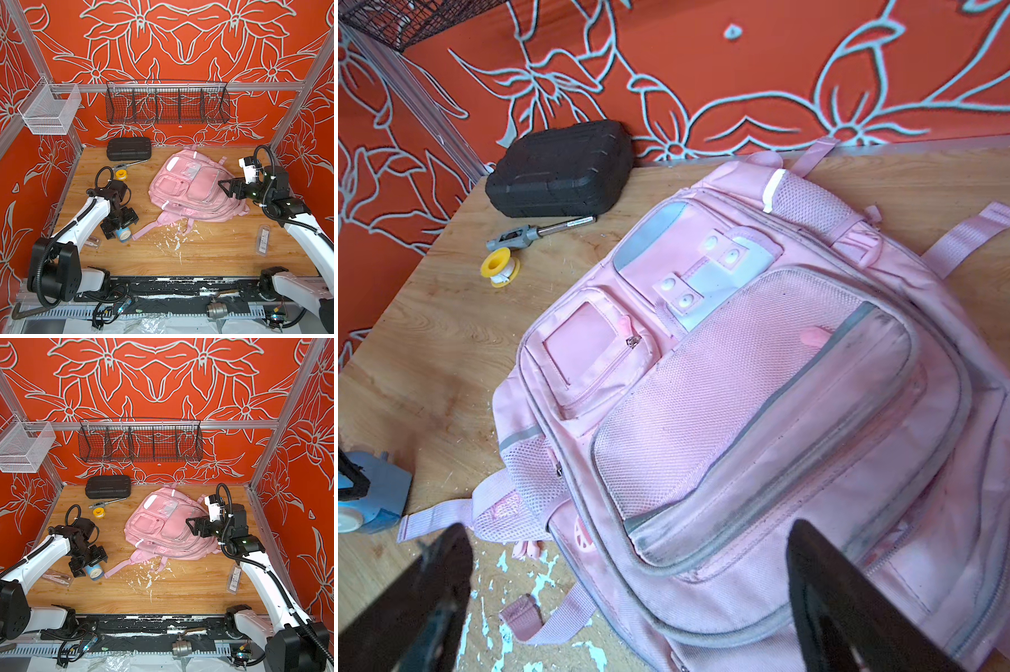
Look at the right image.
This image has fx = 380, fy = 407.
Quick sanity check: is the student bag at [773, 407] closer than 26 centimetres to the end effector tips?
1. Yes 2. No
1.
